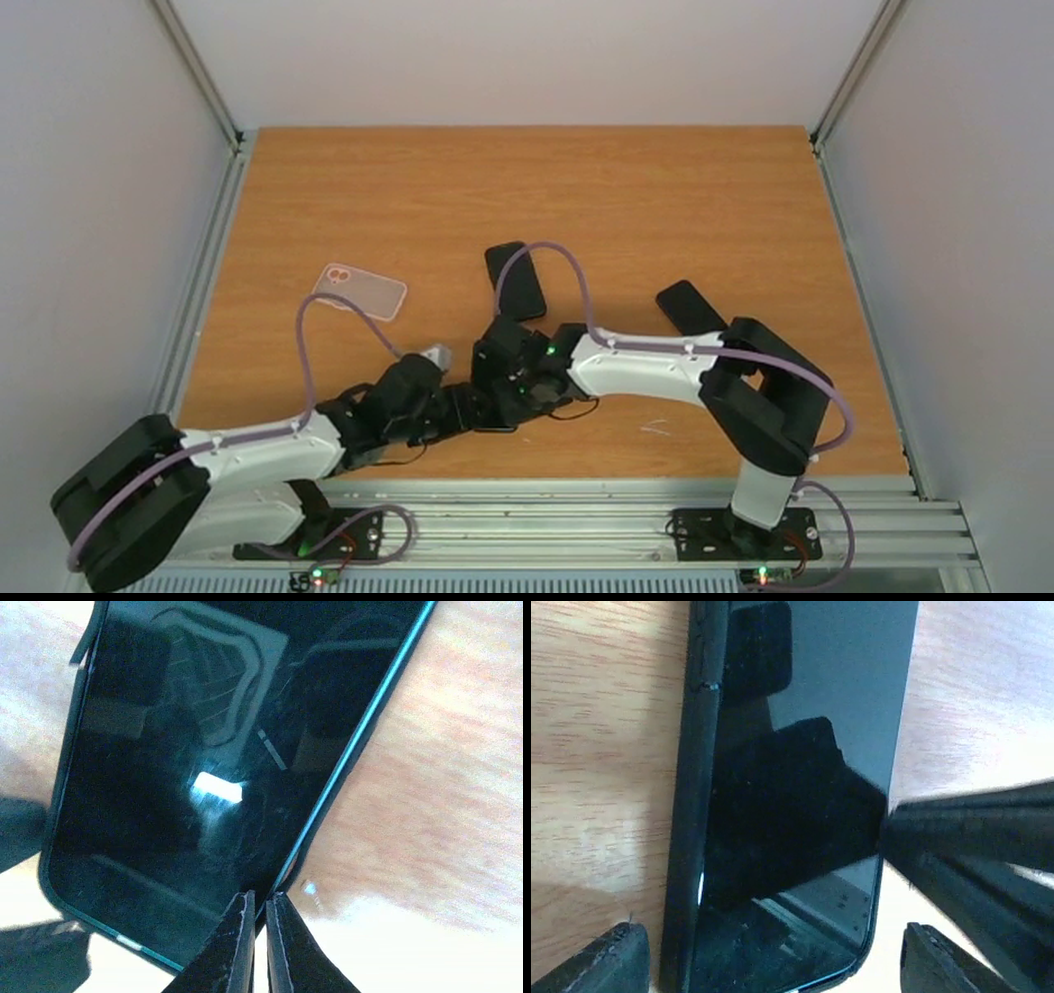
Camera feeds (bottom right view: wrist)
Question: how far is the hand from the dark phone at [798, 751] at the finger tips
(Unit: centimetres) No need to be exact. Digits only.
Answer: 5

